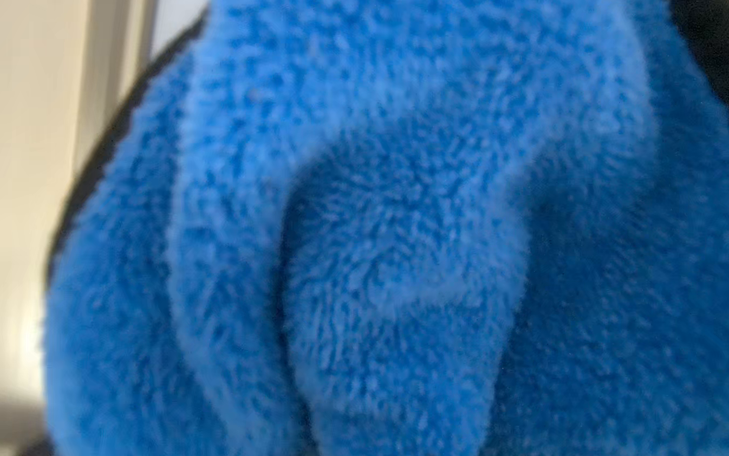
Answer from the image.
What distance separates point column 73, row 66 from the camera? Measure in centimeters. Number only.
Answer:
9.8
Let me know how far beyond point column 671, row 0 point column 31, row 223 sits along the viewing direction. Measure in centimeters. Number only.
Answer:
5.0
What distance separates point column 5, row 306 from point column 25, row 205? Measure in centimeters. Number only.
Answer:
2.9
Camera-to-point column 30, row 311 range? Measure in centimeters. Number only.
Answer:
11.5
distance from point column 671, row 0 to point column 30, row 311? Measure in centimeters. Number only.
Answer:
17.3
